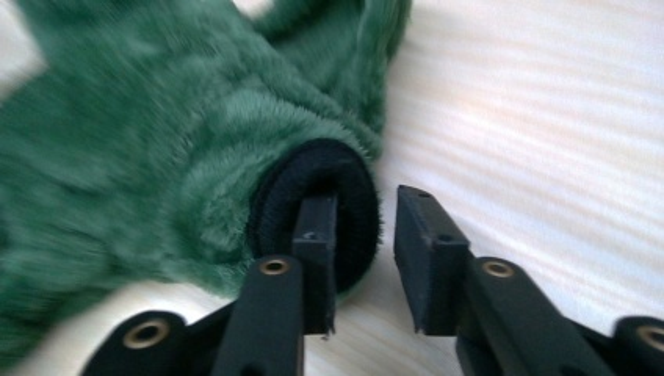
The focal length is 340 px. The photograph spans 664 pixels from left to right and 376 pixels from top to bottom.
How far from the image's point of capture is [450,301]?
7.3 cm

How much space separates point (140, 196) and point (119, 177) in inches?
0.42

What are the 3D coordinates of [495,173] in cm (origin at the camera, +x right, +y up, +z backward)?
(6.5, 0.6, -13.3)

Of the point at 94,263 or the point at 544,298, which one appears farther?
the point at 94,263

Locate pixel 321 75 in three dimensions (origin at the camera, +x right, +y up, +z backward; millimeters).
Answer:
(-4, 47, -144)

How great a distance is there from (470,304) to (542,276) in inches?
2.57

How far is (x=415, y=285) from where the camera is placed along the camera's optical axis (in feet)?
0.260

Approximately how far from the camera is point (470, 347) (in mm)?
68

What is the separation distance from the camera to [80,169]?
4.78 inches

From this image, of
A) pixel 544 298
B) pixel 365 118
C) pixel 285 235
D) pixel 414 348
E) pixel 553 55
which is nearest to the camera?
pixel 544 298

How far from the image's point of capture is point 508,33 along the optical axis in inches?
6.56

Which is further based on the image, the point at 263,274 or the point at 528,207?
the point at 528,207

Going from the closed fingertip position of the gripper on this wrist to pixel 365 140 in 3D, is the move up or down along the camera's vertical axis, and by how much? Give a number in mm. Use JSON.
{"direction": "up", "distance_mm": 24}

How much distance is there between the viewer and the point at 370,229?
9.1 centimetres

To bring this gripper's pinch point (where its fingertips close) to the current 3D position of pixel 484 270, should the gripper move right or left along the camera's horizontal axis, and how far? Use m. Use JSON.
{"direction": "right", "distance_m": 0.021}

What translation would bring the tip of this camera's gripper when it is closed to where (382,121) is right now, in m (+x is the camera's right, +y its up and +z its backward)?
(0.013, 0.035, -0.034)

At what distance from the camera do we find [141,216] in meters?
0.111

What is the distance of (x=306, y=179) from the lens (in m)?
0.086

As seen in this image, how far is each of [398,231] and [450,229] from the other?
0.020 m

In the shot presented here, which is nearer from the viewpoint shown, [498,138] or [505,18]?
[498,138]

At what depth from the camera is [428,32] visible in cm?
17.3

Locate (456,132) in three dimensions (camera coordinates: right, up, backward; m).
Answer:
(0.053, 0.023, -0.144)

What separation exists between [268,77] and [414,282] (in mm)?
77

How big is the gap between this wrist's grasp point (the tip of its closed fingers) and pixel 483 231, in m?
0.049

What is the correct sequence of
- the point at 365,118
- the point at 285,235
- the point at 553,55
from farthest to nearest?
the point at 553,55
the point at 365,118
the point at 285,235

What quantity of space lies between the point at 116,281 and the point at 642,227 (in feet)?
0.591

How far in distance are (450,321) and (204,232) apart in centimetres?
6.4
